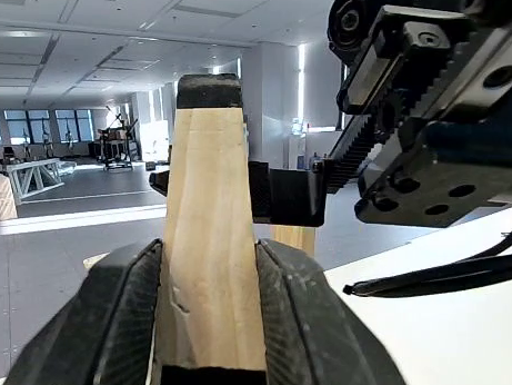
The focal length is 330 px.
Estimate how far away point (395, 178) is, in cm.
10.1
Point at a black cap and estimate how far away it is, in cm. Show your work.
Pixel: (209, 94)
Edges: (176, 92), (241, 90)
Size in the image = √((241 − 176)² + (92 − 90)²) = 65 px
Real size ≈ 2.4 cm
Distance = focal length × real size / size in the image = 330 × 2.4 / 65 = 12.2 cm
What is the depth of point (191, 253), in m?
0.098
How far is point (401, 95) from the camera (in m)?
0.109
